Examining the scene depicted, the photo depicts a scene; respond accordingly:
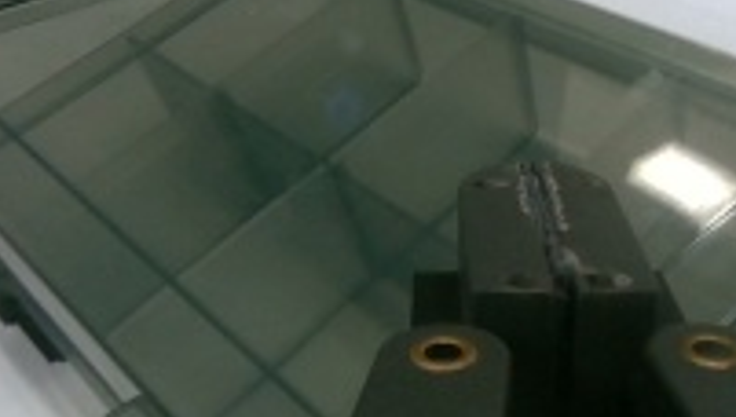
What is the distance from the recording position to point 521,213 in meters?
0.096

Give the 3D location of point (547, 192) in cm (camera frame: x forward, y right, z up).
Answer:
(10.1, 2.3, 0.2)

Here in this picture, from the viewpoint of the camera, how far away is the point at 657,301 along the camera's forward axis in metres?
0.077

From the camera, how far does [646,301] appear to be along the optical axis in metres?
0.077

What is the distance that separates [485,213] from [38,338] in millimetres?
151

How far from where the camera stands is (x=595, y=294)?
0.077 m

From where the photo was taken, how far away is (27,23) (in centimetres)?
23.5

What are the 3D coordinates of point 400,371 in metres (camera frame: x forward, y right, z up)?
(0.071, 0.003, -0.015)

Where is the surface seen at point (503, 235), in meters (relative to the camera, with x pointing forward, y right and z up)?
(0.091, 0.016, -0.003)

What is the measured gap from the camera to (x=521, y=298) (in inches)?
3.10

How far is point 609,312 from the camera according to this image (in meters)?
0.077

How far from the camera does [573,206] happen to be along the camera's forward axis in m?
0.096

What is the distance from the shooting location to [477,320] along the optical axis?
0.263 feet
